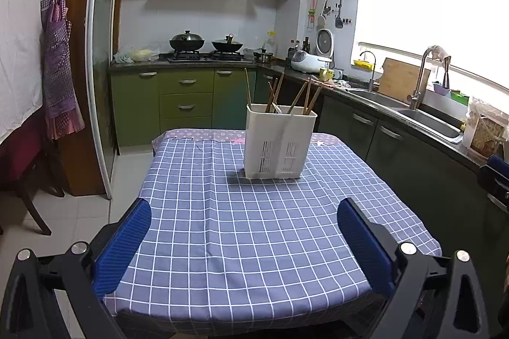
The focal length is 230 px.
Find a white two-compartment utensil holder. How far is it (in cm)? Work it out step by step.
Position in the image: (277, 140)
Endpoints: (277, 178), (282, 105)
Apparent size = sqrt((282 - 277)^2 + (178 - 105)^2) = 73 px
Physical size ≈ 16.4 cm
Depth = focal length * physical size / apparent size = 230 * 16.4 / 73 = 51.7 cm
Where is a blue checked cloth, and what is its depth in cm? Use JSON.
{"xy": [234, 255], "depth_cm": 31.4}
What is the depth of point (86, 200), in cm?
126.4
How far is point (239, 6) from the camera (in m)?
2.20
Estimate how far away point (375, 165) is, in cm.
98.0
